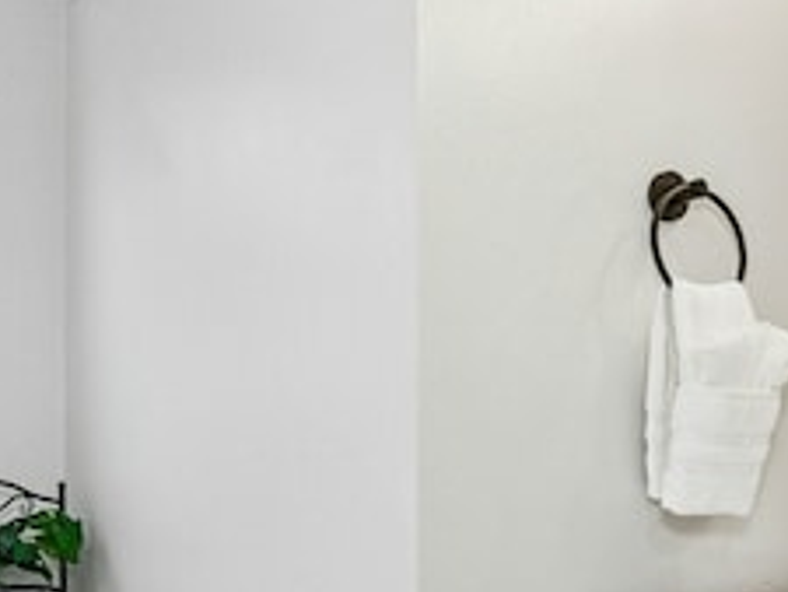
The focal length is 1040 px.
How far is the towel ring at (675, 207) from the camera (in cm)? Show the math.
Edge pixels: (667, 170), (667, 287)
Real size ≈ 16.8 cm
Size in pixels = 287 - 170 = 117 px
Distance = focal length * real size / size in pixels = 1040 * 16.8 / 117 = 149.3 cm
